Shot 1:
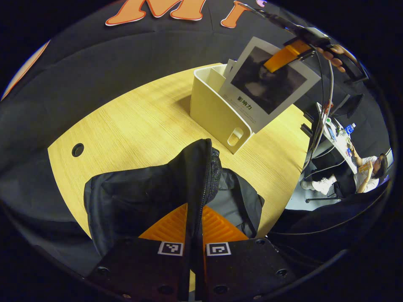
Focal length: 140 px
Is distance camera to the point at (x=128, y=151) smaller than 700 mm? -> Yes
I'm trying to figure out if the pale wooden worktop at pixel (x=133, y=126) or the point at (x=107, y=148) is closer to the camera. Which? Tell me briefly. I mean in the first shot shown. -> Looks like the point at (x=107, y=148).
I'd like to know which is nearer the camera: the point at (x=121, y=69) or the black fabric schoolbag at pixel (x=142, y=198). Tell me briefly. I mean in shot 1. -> The black fabric schoolbag at pixel (x=142, y=198) is the nearer one.
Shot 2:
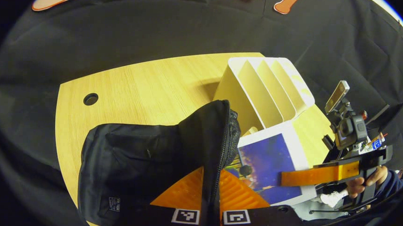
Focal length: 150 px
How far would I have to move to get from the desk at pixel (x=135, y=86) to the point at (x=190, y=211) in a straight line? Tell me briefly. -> They're about 512 mm apart.
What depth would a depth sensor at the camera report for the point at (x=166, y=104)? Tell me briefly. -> Around 474 mm.
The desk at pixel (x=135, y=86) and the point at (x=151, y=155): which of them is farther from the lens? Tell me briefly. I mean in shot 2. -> The more distant is the desk at pixel (x=135, y=86).
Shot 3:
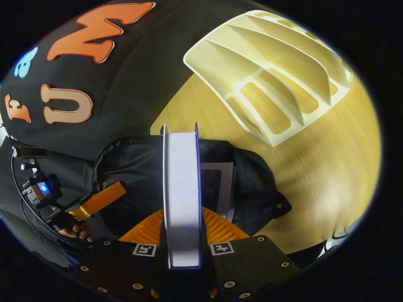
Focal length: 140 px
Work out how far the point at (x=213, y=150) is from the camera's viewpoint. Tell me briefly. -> Roughly 291 mm.
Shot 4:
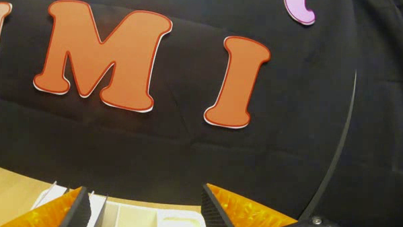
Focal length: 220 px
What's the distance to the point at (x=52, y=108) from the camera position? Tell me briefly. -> Its depth is about 480 mm.
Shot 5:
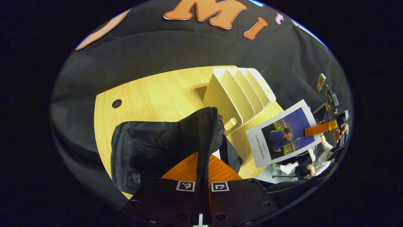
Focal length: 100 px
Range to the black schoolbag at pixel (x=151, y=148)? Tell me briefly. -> The depth is 277 mm.
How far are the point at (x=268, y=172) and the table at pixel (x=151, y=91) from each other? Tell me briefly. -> roughly 1890 mm
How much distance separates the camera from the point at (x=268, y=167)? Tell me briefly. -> Estimated at 1152 mm.
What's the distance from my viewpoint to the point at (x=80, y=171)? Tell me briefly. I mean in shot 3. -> Maybe 549 mm.
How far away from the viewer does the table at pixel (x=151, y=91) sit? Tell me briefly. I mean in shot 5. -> Looks like 451 mm.
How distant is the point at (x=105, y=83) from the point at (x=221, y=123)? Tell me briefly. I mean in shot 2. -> Close to 522 mm.
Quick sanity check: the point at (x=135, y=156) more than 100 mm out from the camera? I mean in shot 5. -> Yes
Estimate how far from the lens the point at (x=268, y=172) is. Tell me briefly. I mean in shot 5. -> About 1101 mm.
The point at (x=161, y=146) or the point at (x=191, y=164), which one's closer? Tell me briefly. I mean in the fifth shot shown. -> The point at (x=191, y=164) is closest.
